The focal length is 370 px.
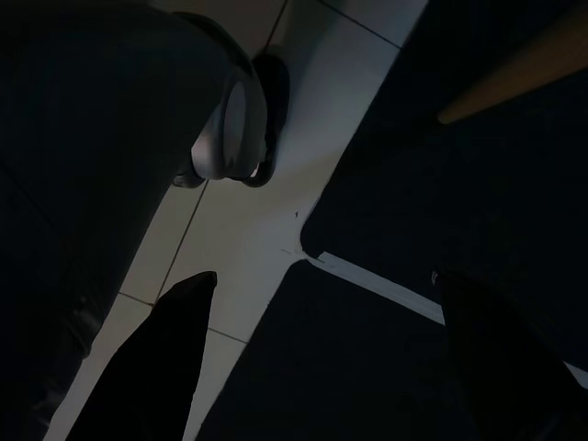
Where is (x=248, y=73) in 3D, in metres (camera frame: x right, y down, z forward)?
(-0.033, -0.100, 0.265)

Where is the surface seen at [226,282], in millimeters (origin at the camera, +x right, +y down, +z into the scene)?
(-123, 127, 672)

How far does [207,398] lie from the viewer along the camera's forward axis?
29.72 inches

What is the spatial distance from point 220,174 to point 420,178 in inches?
17.20

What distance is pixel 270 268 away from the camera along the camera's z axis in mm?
662

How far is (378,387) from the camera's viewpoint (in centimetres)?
74.7

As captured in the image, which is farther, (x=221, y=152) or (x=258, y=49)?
(x=258, y=49)

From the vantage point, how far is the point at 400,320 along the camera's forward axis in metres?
0.698

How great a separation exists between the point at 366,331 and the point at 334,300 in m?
0.091

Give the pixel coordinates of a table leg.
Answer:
(514,79)

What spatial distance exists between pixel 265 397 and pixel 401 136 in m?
0.572

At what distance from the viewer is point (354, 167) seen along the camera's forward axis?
61.0 cm

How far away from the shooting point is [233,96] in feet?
0.778

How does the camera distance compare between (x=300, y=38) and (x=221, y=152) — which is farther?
(x=300, y=38)

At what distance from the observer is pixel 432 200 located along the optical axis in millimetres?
627

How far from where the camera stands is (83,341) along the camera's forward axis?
115 millimetres

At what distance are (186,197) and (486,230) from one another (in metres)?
0.519
